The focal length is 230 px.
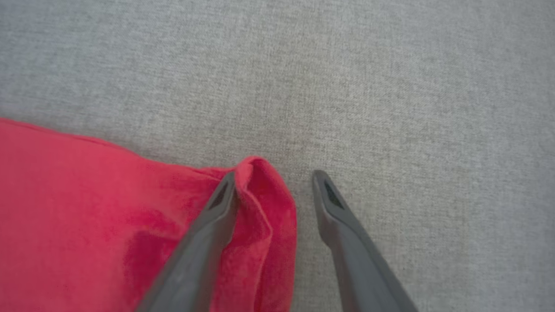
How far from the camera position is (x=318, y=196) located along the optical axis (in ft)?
0.30

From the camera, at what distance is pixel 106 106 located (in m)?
0.10

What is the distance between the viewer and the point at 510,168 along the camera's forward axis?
0.369ft

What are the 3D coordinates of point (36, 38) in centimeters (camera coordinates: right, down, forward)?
(-11.5, -5.7, 11.0)

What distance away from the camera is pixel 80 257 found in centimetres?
9.0

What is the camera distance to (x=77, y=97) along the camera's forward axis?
0.10 metres

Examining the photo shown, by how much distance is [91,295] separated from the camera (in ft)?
0.29

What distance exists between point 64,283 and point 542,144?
24.3 centimetres

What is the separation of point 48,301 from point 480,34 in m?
0.25

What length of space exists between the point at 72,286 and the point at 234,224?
7.1 cm

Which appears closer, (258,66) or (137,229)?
(137,229)

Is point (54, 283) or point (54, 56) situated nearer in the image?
point (54, 283)

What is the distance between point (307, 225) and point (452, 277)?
0.07m

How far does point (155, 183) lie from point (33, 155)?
0.05m

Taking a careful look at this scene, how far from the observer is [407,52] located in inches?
4.88

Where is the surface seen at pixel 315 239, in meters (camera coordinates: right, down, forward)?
(0.017, 0.037, 0.098)

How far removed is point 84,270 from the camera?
0.292 feet

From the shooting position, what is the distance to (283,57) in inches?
4.58

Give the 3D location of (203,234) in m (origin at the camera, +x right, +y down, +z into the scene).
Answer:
(-0.025, 0.026, 0.075)

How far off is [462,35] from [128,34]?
180mm
